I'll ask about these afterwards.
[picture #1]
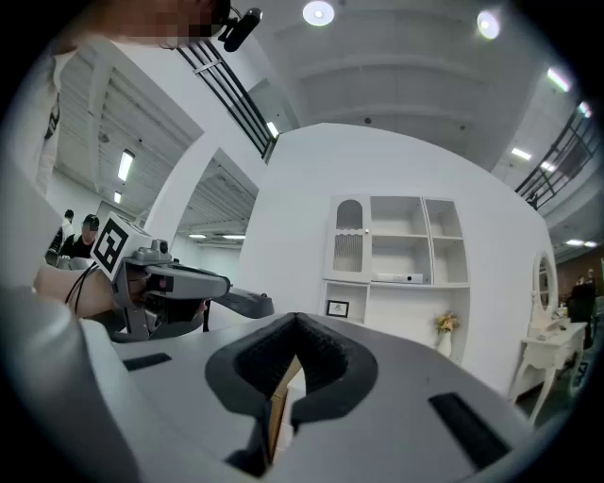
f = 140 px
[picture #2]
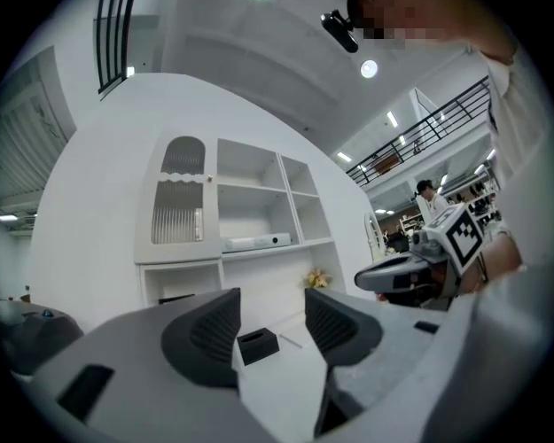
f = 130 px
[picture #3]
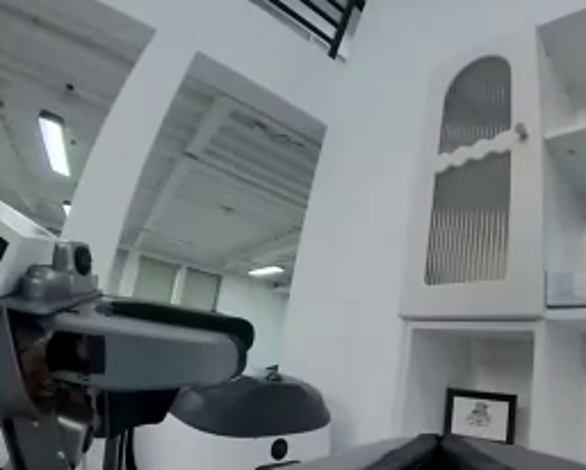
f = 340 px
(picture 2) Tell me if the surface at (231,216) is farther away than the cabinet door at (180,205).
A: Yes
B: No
A
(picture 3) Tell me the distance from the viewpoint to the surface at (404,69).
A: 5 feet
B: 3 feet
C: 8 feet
A
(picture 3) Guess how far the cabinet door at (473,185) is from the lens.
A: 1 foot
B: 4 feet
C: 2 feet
C
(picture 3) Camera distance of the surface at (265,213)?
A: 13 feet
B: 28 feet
A
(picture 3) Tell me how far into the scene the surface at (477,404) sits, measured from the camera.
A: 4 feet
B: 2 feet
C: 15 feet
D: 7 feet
B
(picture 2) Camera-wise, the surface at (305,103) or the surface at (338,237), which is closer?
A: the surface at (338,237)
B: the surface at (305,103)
A
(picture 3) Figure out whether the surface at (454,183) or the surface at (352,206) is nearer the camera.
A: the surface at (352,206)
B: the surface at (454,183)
B
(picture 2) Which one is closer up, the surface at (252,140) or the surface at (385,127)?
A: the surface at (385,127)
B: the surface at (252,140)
B
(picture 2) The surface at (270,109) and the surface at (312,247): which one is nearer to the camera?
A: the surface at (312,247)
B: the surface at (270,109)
A
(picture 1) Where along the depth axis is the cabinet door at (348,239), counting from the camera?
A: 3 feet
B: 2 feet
A
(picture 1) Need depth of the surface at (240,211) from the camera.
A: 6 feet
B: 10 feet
B
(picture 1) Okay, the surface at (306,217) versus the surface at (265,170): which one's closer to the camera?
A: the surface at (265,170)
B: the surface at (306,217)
B
